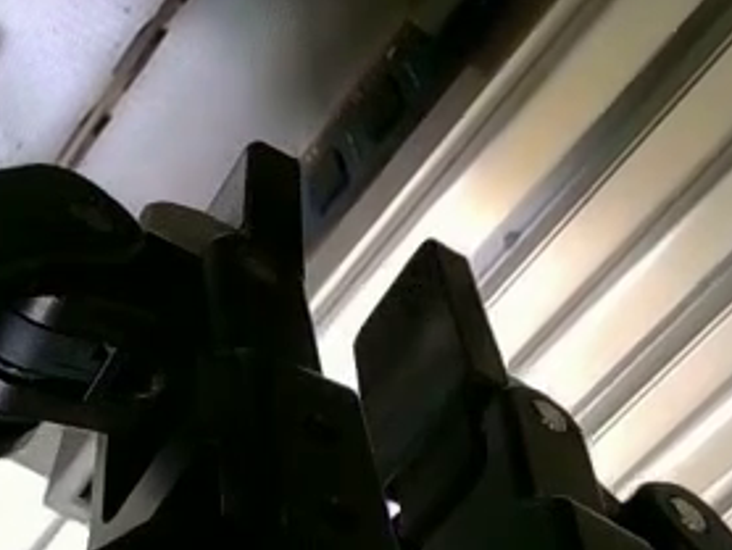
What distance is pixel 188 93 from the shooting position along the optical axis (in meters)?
0.18

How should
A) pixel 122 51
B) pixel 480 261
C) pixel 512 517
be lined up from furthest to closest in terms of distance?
pixel 480 261 > pixel 122 51 > pixel 512 517

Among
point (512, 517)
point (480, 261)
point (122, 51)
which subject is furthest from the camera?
point (480, 261)

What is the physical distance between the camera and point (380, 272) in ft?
0.66

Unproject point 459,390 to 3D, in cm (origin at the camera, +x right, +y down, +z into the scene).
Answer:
(1.1, 1.4, 12.3)

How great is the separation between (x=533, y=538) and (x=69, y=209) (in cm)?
5.6

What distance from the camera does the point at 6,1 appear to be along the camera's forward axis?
167mm

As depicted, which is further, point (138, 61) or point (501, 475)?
point (138, 61)

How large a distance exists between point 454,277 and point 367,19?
0.178ft

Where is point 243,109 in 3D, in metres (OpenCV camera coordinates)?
(-0.021, -0.029, 0.180)

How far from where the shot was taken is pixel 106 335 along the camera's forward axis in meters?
0.10

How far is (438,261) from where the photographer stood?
144mm

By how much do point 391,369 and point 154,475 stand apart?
0.147 ft

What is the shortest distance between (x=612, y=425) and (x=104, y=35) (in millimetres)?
130

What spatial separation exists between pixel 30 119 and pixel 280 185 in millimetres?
67

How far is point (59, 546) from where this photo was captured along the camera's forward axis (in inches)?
9.16

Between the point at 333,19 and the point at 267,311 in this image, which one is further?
the point at 333,19

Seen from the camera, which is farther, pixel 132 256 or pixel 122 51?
pixel 122 51

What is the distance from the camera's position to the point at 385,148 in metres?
0.17

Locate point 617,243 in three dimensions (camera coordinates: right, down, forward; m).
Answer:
(0.048, -0.006, 0.202)

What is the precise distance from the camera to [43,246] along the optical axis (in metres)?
0.10

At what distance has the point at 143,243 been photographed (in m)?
0.11
